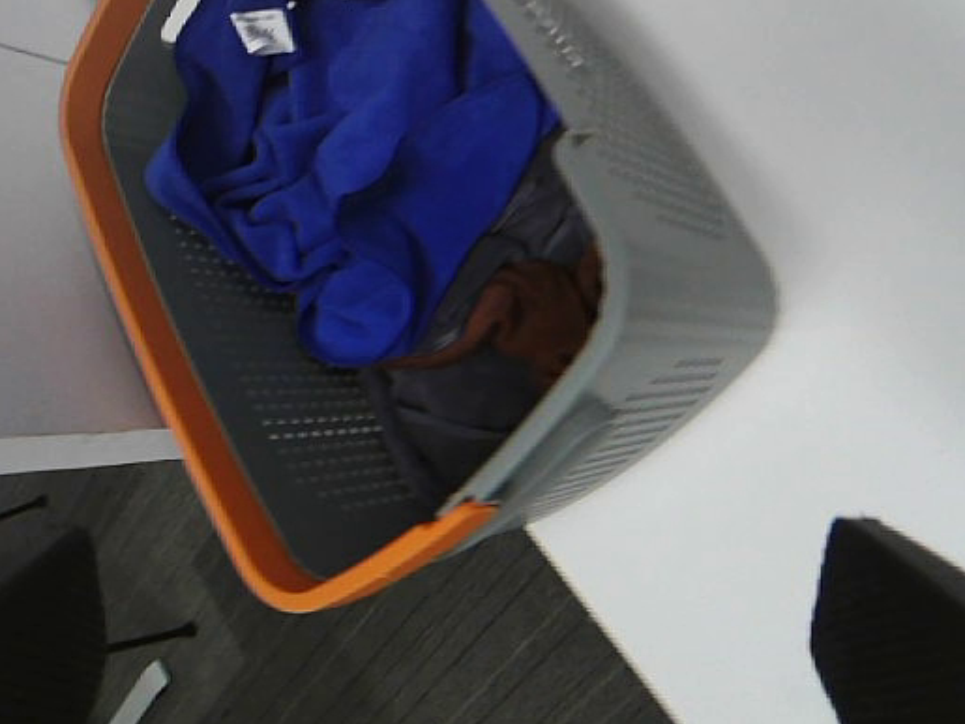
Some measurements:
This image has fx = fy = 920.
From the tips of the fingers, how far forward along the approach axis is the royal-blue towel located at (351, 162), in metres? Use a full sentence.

The forward distance from the fingertips along the gripper's axis to the royal-blue towel located at (351, 162) is 0.445 metres.

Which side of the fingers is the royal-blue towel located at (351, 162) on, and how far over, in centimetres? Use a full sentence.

For the fingers to line up with the royal-blue towel located at (351, 162), the hand should shift 5.6 centimetres left.

